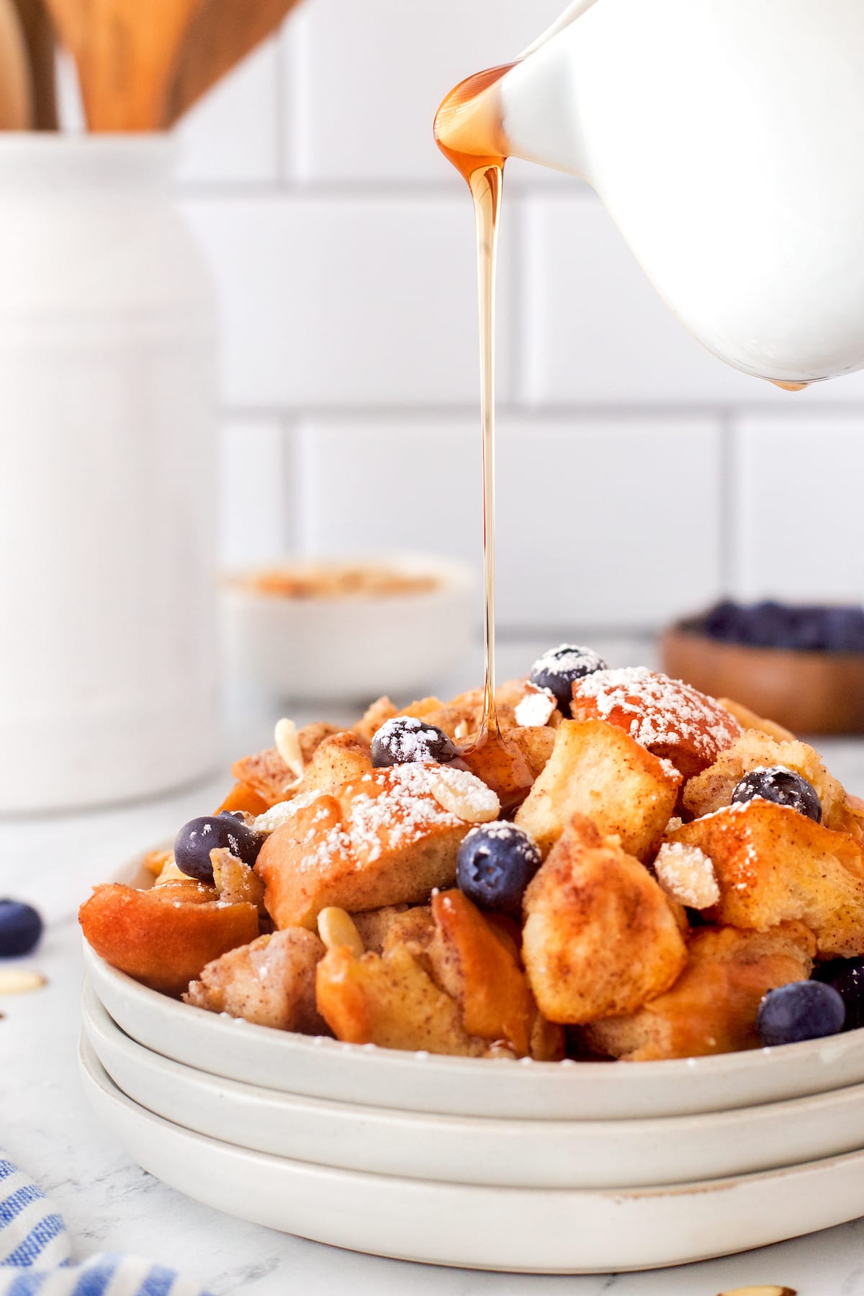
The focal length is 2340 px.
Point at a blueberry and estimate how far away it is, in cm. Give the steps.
Pixel: (497, 866)
Endpoints: (494, 909), (502, 822)
Apparent span = √((502 - 494)² + (909 - 822)²) = 87 px
Real span ≈ 1.6 cm
Depth = focal length × real span / apparent span = 2340 × 1.6 / 87 = 43.0 cm
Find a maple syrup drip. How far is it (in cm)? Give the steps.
Pixel: (487, 183)
Endpoints: (477, 74), (497, 732)
Apparent span = √((497 - 477)² + (732 - 74)²) = 658 px
Real span ≈ 13.3 cm
Depth = focal length × real span / apparent span = 2340 × 13.3 / 658 = 47.3 cm
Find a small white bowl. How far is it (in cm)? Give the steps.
Pixel: (353, 633)
Endpoints: (225, 648), (477, 620)
Apparent span = √((477 - 225)² + (648 - 620)²) = 254 px
Real span ≈ 8.9 cm
Depth = focal length × real span / apparent span = 2340 × 8.9 / 254 = 82.0 cm
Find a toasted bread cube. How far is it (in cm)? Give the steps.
Pixel: (710, 996)
Endpoints: (609, 1055), (811, 936)
Apparent span = √((811 - 609)² + (1055 - 936)²) = 234 px
Real span ≈ 4.3 cm
Depth = focal length × real span / apparent span = 2340 × 4.3 / 234 = 43.0 cm
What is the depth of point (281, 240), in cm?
93.3
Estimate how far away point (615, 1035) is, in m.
0.428
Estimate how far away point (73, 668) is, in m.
0.700
